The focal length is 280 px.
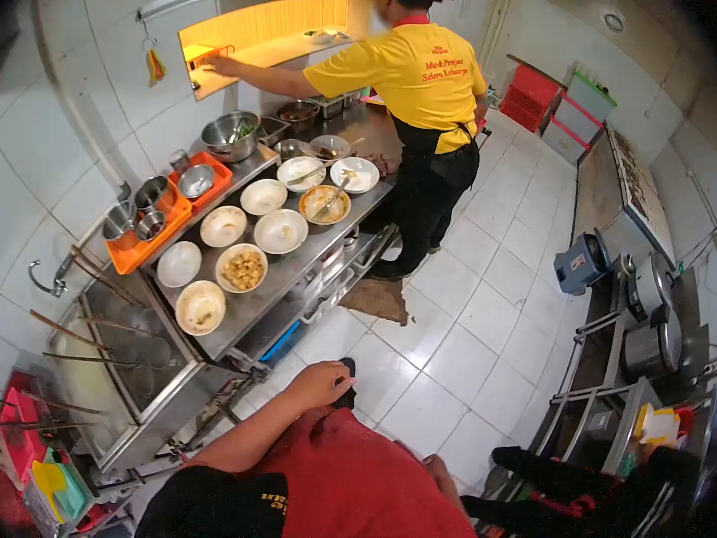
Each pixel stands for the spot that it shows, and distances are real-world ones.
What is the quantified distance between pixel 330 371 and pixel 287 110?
1129 mm

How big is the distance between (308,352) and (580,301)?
2356 millimetres

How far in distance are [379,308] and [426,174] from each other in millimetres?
927

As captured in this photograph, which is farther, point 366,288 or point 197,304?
point 366,288

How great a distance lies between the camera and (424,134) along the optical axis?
0.82 metres

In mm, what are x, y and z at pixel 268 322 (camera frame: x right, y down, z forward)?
(-343, 204, 1001)

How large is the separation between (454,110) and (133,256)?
108.8cm

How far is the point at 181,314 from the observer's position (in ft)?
2.15

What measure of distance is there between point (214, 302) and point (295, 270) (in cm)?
26.7

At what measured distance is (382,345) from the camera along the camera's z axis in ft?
5.21

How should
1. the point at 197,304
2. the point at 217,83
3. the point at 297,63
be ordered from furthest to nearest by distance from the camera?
the point at 297,63, the point at 217,83, the point at 197,304

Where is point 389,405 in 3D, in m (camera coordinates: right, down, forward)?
(0.184, 0.779, 1.434)

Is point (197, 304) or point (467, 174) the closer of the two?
point (197, 304)

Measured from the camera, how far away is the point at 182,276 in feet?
2.40

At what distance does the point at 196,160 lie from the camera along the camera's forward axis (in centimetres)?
84.3

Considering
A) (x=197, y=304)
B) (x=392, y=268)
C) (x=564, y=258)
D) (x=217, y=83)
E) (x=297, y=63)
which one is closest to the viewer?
(x=197, y=304)

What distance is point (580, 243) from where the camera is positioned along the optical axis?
1.74m

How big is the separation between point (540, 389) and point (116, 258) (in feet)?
8.14

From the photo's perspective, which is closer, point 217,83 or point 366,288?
point 217,83

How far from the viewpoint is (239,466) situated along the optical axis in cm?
32.8

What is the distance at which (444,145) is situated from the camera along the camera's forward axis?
2.644 feet

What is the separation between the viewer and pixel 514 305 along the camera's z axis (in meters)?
1.81

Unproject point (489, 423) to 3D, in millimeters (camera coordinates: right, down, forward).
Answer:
(842, 976, 1414)
